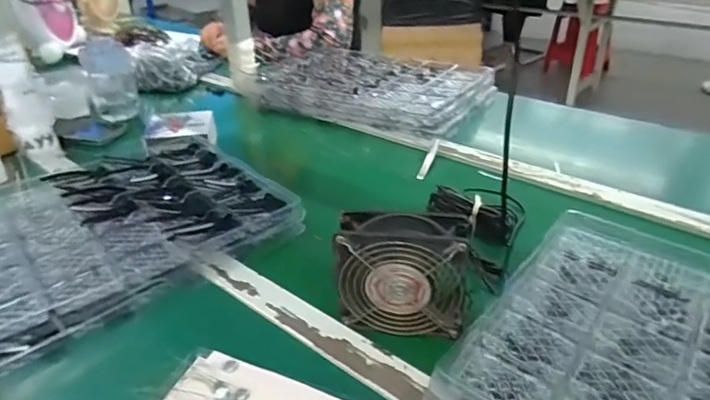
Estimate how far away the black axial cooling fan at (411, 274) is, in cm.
48.4
